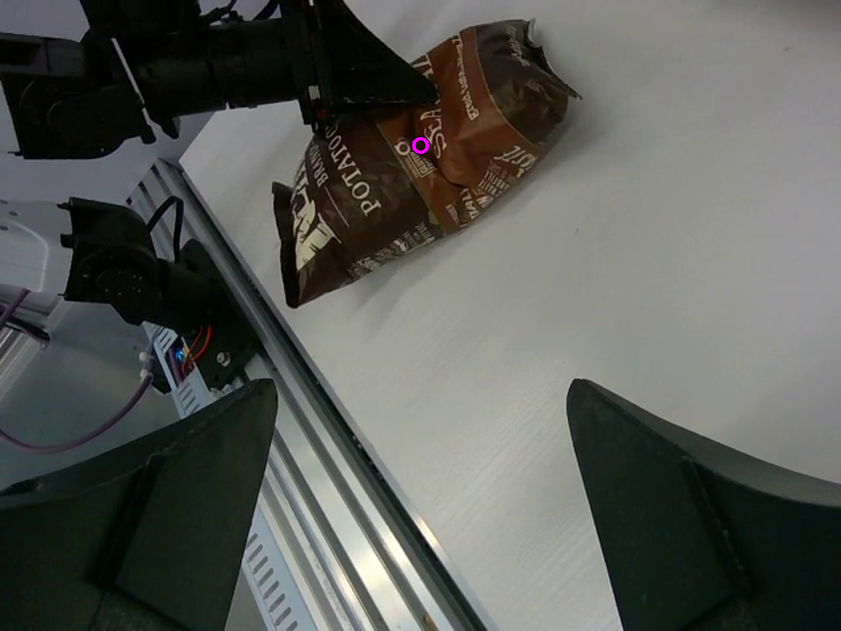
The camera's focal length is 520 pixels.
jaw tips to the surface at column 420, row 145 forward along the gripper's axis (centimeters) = 24.8
